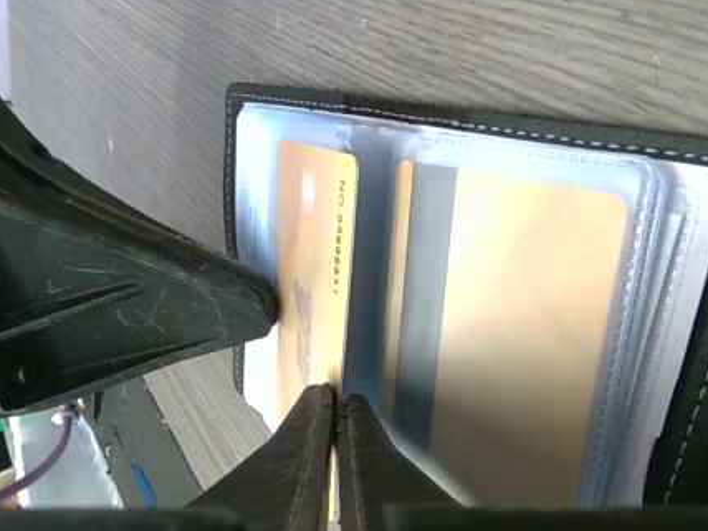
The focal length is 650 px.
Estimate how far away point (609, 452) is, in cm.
10.3
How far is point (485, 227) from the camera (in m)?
0.12
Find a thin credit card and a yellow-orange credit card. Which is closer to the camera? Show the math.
Thin credit card: at (505, 263), depth ≈ 11.4 cm
Yellow-orange credit card: at (315, 176), depth ≈ 15.6 cm
Compare the depths: 11.4 < 15.6
Closer to the camera: thin credit card
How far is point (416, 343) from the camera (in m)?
0.14
